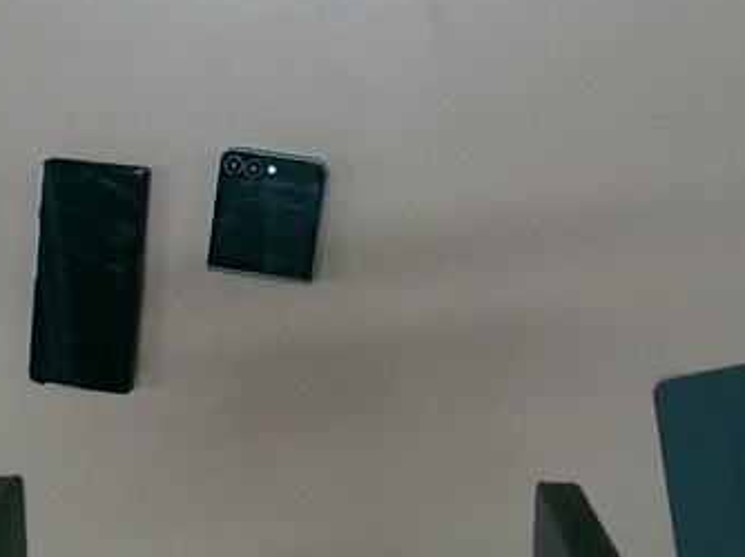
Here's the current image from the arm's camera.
Prompt: what's the in-plane offset to the black flip phone at (94, 203) from the tool tip's line
Response: 152mm left, 7mm up

Prompt: How much distance separates the camera from the black flip phone at (94, 203)?
Response: 575mm

